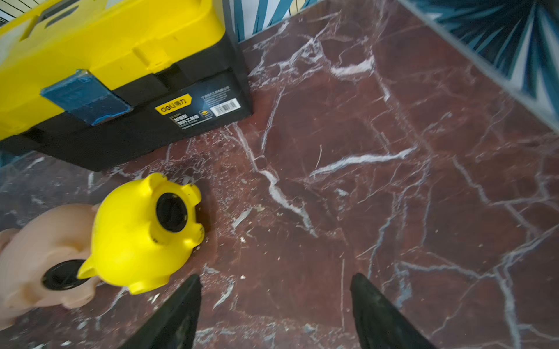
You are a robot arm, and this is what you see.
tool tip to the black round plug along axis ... 12.0 centimetres.
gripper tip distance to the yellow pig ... 16.8 centimetres.
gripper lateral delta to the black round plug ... 12.1 centimetres to the left.
